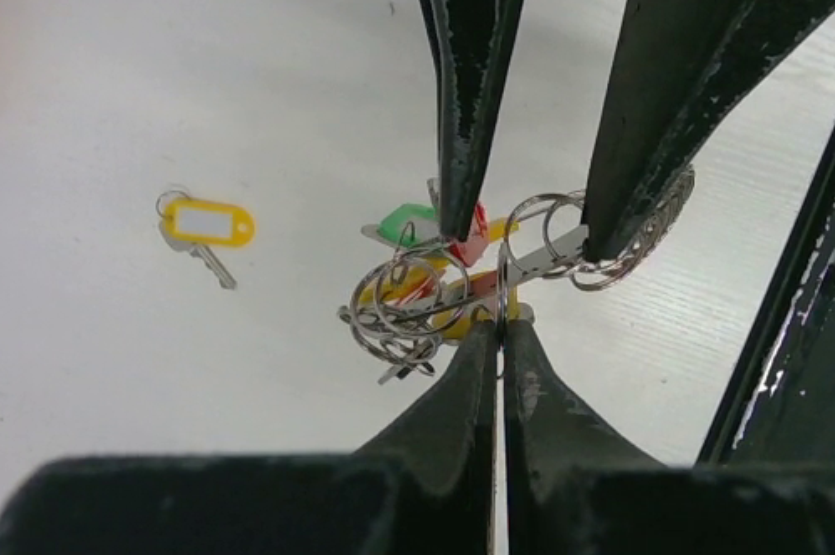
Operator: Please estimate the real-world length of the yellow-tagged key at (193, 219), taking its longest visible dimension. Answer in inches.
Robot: 1.9
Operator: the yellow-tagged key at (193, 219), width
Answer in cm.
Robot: 2.2
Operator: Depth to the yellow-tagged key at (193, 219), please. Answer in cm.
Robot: 34.8
